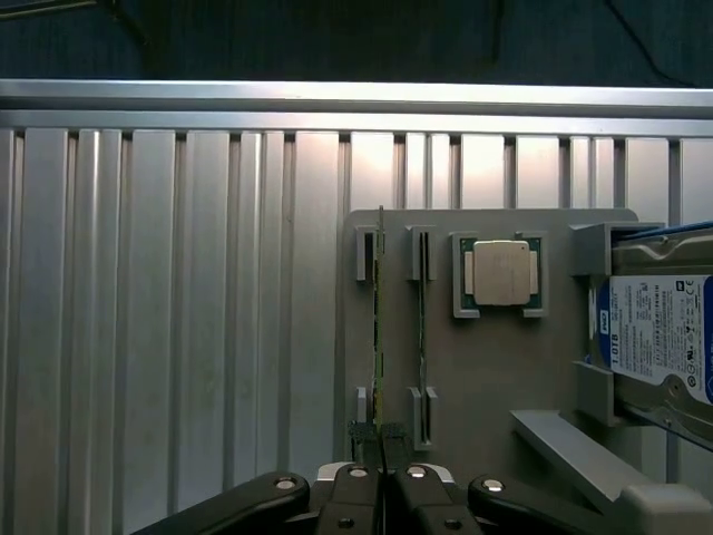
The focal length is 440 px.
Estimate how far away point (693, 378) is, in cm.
20.8
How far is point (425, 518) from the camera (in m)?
0.09
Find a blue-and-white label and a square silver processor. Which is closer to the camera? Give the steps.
Blue-and-white label: at (654, 320), depth ≈ 23.3 cm
Square silver processor: at (504, 261), depth ≈ 29.3 cm
Comparison: 23.3 < 29.3
Closer to the camera: blue-and-white label
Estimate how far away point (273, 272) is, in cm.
31.3
